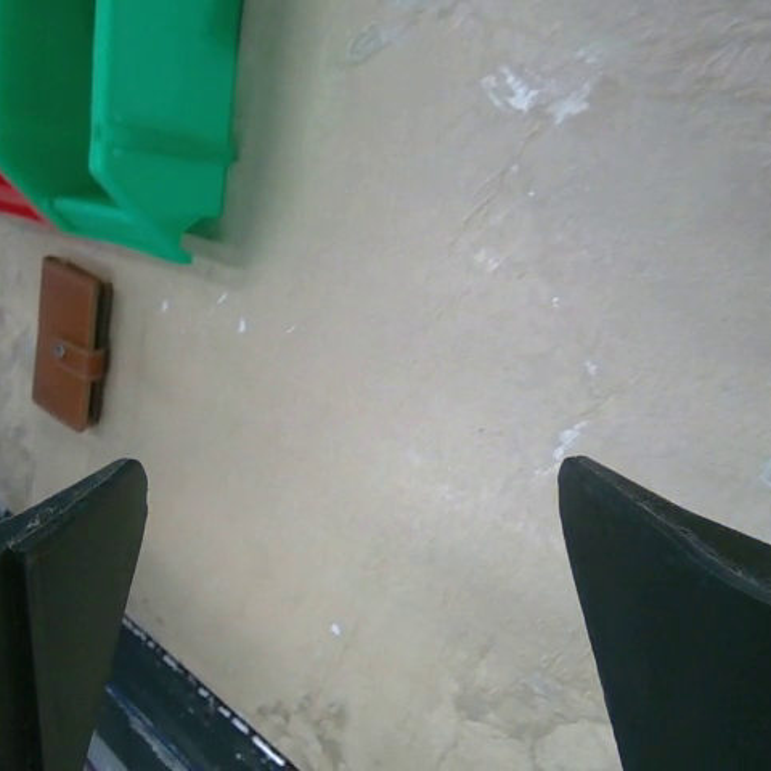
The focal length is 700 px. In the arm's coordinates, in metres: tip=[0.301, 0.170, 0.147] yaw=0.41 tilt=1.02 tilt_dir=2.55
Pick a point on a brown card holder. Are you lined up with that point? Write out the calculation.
Brown card holder: at (68, 362)
Going straight down, the gripper lands at: (602, 412)
Error right in the picture: about -0.356 m
Error up in the picture: about 0.008 m
Picture right, in the arm's axes = (cos(yaw), sin(yaw)) = (cos(0.41), sin(0.41)) = (0.917, 0.399)
Picture up, in the arm's axes = (-sin(yaw), cos(yaw)) = (-0.399, 0.917)
Move = error right * picture right + error up * picture up = -0.356 * (0.917, 0.399) + 0.008 * (-0.399, 0.917) = (-0.330, -0.135) m
Target = tip + move = (0.301, 0.170) + (-0.330, -0.135) = (-0.029, 0.035) m
Length of the move = sqrt((-0.330)^2 + (-0.135)^2) = 0.357 m
Lined up (within 0.02 m)? 0.357 >= 0.02, so no
